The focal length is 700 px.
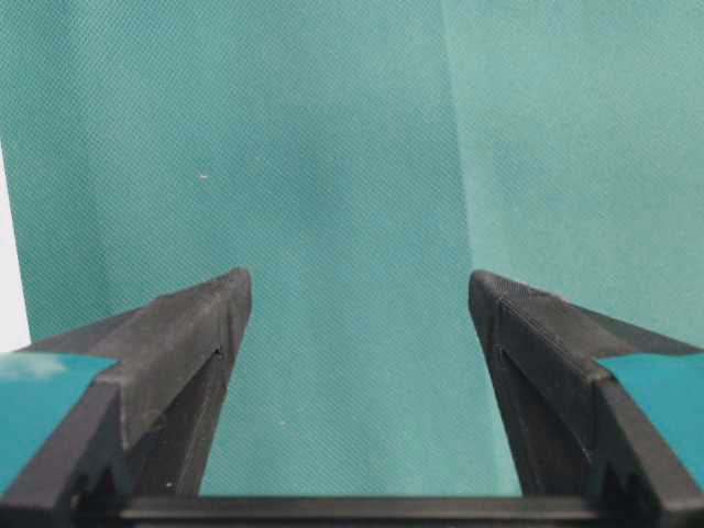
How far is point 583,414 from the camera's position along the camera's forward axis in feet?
0.313

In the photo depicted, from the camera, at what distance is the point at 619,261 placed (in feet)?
0.770

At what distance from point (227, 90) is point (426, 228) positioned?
81 millimetres

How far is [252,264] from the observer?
0.774 feet

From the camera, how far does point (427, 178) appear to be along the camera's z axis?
0.770 ft

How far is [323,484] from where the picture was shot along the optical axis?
0.237 m

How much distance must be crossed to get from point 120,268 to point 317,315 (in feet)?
0.224

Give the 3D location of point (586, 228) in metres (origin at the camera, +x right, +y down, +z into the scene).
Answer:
(0.083, -0.010, 0.235)

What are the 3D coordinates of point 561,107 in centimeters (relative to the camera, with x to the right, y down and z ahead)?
(7.4, -5.1, 23.4)

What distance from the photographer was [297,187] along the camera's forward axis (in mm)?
235

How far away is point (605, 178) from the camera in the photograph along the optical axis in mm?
234

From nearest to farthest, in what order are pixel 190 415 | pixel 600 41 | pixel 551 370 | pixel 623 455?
pixel 623 455
pixel 551 370
pixel 190 415
pixel 600 41

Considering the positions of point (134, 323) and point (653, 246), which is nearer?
point (134, 323)

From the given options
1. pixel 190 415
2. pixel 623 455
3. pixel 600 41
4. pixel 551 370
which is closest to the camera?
pixel 623 455

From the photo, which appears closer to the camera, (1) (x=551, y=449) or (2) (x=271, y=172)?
(1) (x=551, y=449)

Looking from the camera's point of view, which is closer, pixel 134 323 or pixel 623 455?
pixel 623 455

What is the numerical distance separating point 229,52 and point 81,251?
8.3cm

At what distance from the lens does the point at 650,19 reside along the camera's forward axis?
233mm

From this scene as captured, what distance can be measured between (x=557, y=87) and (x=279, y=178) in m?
0.098

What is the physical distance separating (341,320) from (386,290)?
18 millimetres

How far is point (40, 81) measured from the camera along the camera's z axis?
235mm

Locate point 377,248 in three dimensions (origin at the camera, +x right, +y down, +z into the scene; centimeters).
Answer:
(1.3, -0.4, 23.5)
